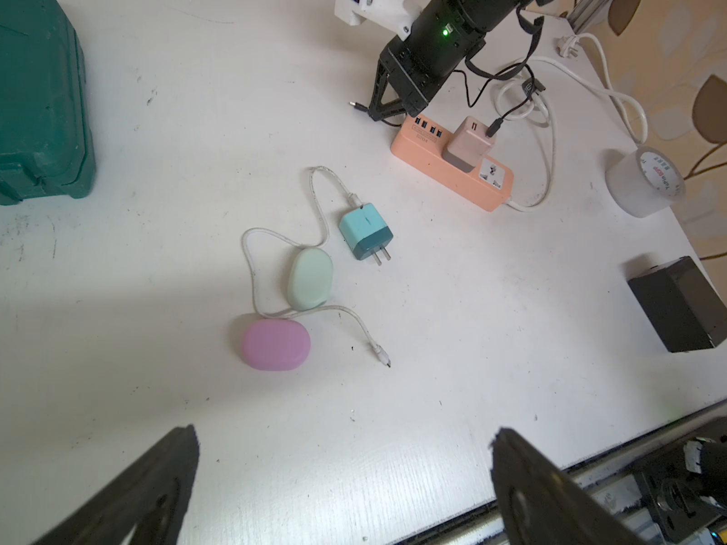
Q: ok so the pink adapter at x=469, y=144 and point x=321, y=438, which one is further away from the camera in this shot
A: pink adapter at x=469, y=144
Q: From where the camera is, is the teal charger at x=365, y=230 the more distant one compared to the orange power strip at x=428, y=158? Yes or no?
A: No
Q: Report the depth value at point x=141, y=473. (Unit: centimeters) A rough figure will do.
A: 7
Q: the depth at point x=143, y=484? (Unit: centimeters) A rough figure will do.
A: 7
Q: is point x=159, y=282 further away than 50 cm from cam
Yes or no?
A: No
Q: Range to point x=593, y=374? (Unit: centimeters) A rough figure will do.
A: 38
